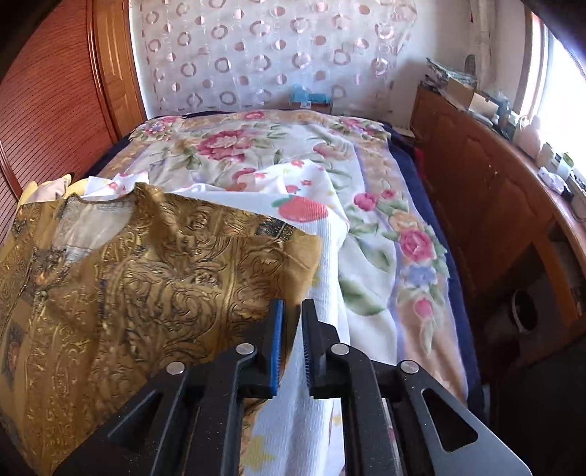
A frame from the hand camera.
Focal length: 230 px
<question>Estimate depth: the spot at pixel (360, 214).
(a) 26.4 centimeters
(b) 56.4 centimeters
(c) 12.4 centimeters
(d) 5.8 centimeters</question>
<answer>b</answer>
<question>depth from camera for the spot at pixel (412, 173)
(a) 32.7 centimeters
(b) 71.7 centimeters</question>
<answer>b</answer>
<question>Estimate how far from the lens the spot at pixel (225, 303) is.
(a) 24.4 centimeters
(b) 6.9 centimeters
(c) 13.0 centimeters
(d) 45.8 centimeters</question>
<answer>c</answer>
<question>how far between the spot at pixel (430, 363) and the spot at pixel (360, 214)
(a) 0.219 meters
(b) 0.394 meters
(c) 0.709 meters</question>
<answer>b</answer>
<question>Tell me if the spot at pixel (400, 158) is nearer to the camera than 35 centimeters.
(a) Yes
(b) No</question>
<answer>b</answer>
